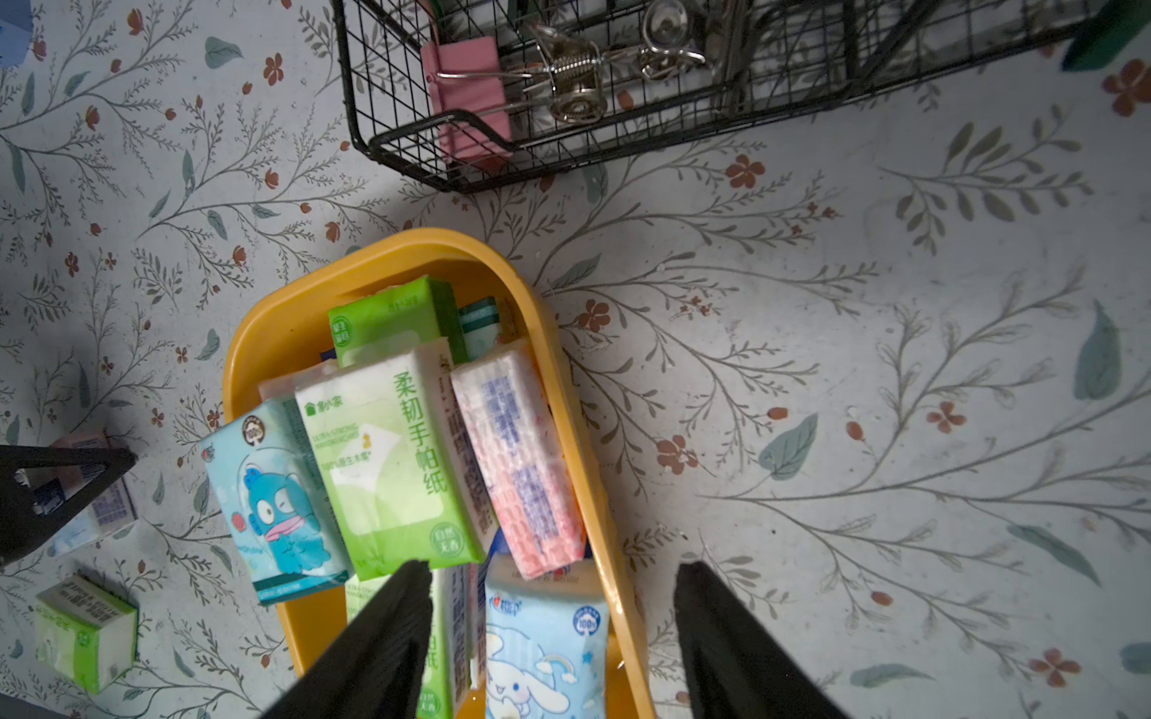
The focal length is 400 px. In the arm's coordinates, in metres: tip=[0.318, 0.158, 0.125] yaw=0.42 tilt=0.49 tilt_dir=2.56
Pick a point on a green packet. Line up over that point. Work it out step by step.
Green packet: pixel (385, 428)
Spot straight below the gripper: (625, 443)
Error right in the image: about -0.073 m
Error up in the image: about 0.022 m
Image right, in the arm's axes = (cos(yaw), sin(yaw)) = (cos(0.42), sin(0.42)) = (0.913, 0.408)
Image up, in the arm's axes = (-sin(yaw), cos(yaw)) = (-0.408, 0.913)
Move = error right * image right + error up * image up = -0.073 * (0.913, 0.408) + 0.022 * (-0.408, 0.913) = (-0.076, -0.010) m
New position = tip + move = (0.318, 0.158) + (-0.076, -0.010) = (0.242, 0.148) m
Distance to move = sqrt((-0.076)^2 + (-0.010)^2) = 0.077 m
Lined up already (within 0.02 m)? 0.077 >= 0.02, so no
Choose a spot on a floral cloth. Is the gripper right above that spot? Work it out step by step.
Floral cloth: pixel (857, 323)
Spot straight below the gripper: (625, 443)
Error right in the image: about 0.102 m
Error up in the image: about 0.059 m
Image right, in the arm's axes = (cos(yaw), sin(yaw)) = (cos(0.42), sin(0.42)) = (0.913, 0.408)
Image up, in the arm's axes = (-sin(yaw), cos(yaw)) = (-0.408, 0.913)
Move = error right * image right + error up * image up = 0.102 * (0.913, 0.408) + 0.059 * (-0.408, 0.913) = (0.069, 0.095) m
New position = tip + move = (0.318, 0.158) + (0.069, 0.095) = (0.387, 0.253) m
Distance to move = sqrt(0.069^2 + 0.095^2) = 0.117 m
Lined up (within 0.02 m)? 0.117 >= 0.02, so no
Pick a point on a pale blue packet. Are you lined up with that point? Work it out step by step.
Pale blue packet: pixel (265, 480)
Spot straight below the gripper: (625, 443)
Error right in the image: about -0.130 m
Error up in the image: about -0.001 m
Image right, in the arm's axes = (cos(yaw), sin(yaw)) = (cos(0.42), sin(0.42)) = (0.913, 0.408)
Image up, in the arm's axes = (-sin(yaw), cos(yaw)) = (-0.408, 0.913)
Move = error right * image right + error up * image up = -0.130 * (0.913, 0.408) + (-0.001) * (-0.408, 0.913) = (-0.118, -0.054) m
New position = tip + move = (0.318, 0.158) + (-0.118, -0.054) = (0.200, 0.104) m
Distance to move = sqrt((-0.118)^2 + (-0.054)^2) = 0.130 m
Lined up (within 0.02 m)? 0.130 >= 0.02, so no
